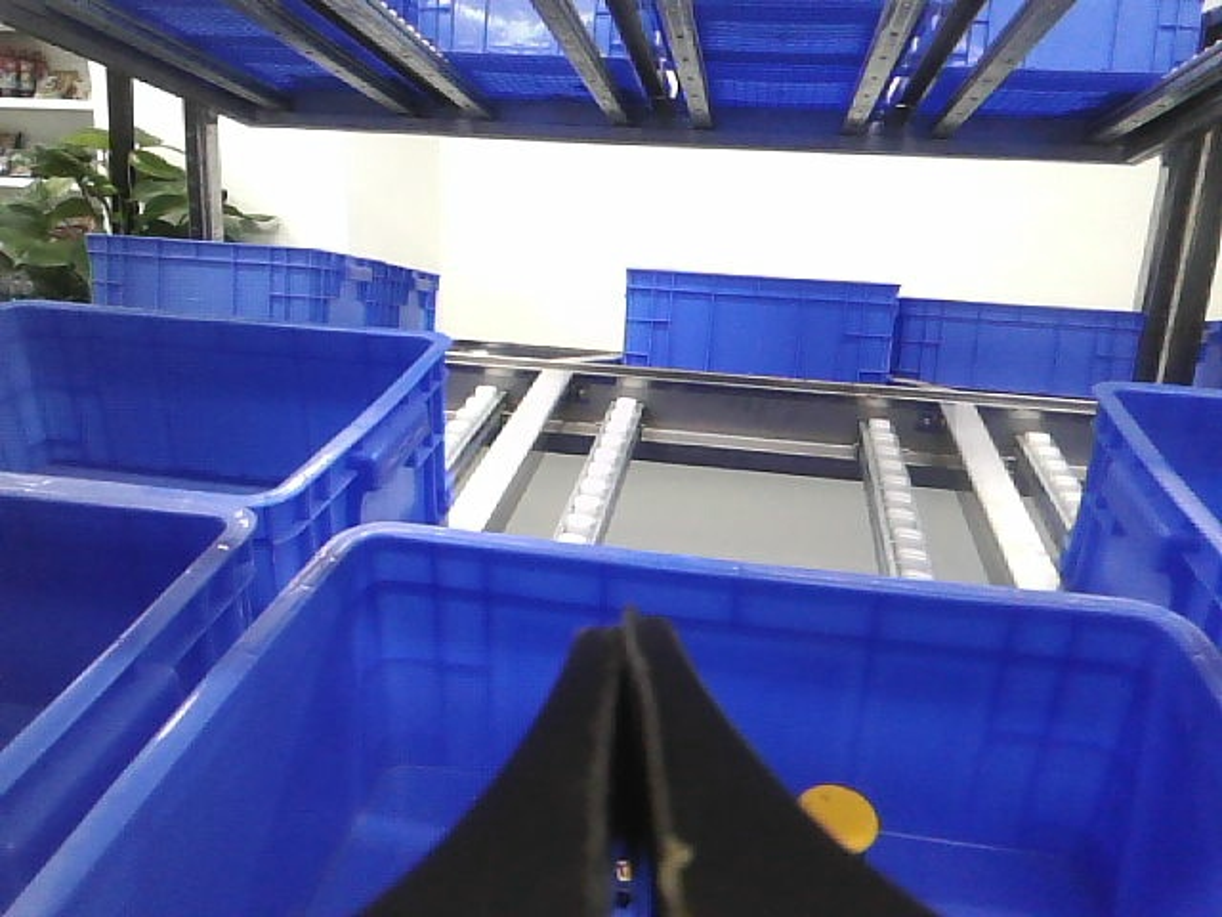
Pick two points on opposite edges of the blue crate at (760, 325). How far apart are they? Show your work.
Real span ≈ 39.8 cm
Edges: (627, 318), (892, 334)
Span in the image = sqrt((892 - 627)^2 + (334 - 318)^2) = 265 px
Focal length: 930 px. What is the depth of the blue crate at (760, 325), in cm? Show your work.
Depth = focal length * real span / span in the image = 930 * 39.8 / 265 = 139.7 cm
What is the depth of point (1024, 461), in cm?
101.4
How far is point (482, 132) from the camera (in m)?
1.944
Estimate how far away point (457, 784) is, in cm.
54.2
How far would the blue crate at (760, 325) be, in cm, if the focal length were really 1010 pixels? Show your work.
Depth = focal length * real span / span in the image = 1010 * 39.8 / 265 = 151.7 cm
